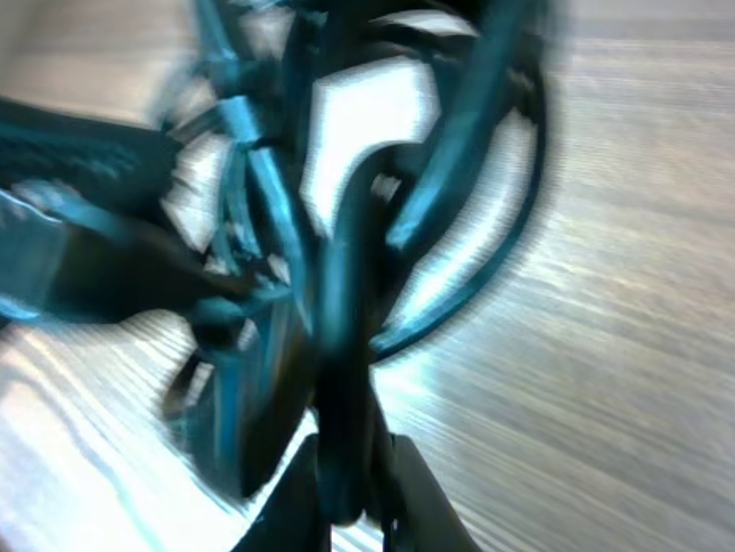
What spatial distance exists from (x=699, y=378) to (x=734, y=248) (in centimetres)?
6.5

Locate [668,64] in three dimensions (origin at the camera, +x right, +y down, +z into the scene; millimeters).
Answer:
(167, -117, 285)

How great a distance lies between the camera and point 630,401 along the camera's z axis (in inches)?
9.81

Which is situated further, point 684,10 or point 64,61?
point 64,61

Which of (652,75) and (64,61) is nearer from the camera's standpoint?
(652,75)

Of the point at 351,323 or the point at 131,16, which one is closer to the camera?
the point at 351,323

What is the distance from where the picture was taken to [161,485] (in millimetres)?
367

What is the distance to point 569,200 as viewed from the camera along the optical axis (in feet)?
0.948

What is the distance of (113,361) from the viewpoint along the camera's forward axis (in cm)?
42.6

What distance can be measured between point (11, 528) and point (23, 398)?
0.110 metres

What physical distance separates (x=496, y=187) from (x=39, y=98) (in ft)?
1.943

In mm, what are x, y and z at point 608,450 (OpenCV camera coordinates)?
(115, 84, 248)

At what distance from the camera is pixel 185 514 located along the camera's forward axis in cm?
35.1

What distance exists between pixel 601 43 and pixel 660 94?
50 mm

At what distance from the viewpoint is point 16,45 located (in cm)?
69.2

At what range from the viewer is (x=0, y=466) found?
45.7 cm

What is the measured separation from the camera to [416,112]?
0.353 metres

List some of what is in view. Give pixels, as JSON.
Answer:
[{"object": "cord", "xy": [345, 326]}]
